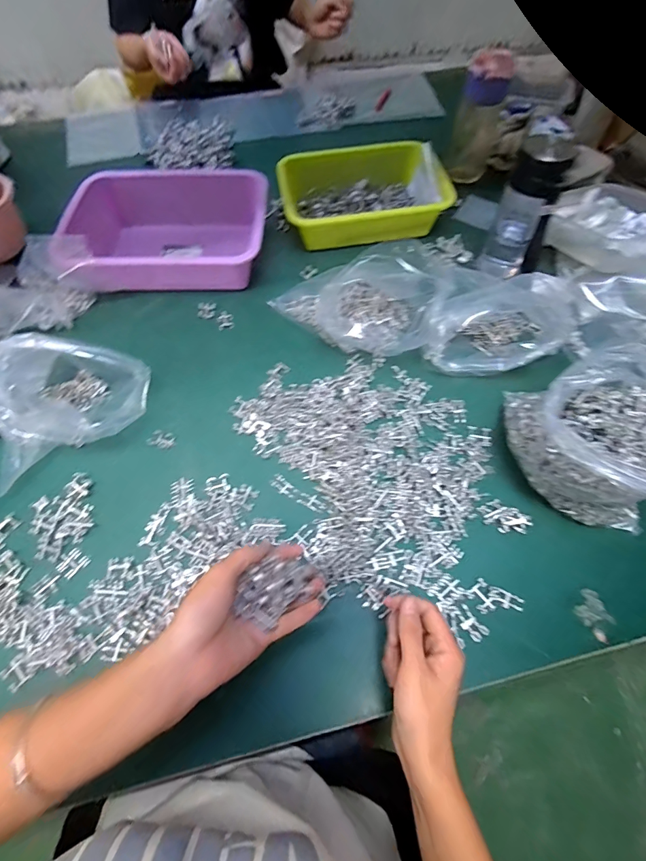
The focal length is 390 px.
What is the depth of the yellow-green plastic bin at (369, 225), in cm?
65.4
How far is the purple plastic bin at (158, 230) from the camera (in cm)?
62.0
